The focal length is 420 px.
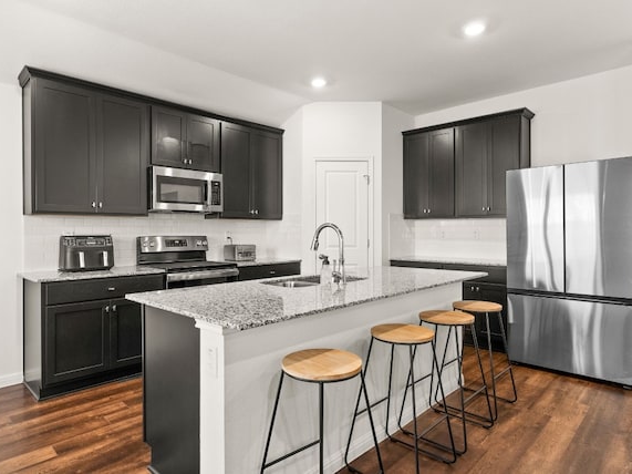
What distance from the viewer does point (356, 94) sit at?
468cm

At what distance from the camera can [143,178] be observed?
390 centimetres

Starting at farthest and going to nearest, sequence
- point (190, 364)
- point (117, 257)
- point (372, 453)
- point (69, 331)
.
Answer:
point (117, 257)
point (69, 331)
point (372, 453)
point (190, 364)

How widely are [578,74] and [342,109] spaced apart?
240cm

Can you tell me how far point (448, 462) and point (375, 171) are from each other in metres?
3.35

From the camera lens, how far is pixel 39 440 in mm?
2452

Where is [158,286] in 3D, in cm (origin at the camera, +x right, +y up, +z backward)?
(-137, -43, -361)

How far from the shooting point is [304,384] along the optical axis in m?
2.05

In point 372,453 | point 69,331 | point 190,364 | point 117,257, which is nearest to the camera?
point 190,364

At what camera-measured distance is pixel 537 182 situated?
372 cm

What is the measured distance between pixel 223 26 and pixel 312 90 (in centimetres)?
158

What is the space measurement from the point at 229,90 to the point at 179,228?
154cm

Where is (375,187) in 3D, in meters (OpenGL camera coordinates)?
(0.70, 0.58, -4.96)

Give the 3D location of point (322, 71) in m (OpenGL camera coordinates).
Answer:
(0.06, 1.58, -4.00)

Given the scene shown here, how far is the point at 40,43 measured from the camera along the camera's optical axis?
302 centimetres

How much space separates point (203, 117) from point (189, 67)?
754 millimetres

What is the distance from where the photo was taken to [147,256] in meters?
4.15

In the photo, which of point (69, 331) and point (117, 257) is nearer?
point (69, 331)

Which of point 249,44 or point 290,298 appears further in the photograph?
point 249,44

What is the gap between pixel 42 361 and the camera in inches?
119

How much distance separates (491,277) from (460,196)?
105 cm

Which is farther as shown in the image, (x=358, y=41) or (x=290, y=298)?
(x=358, y=41)

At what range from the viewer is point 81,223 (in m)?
3.76
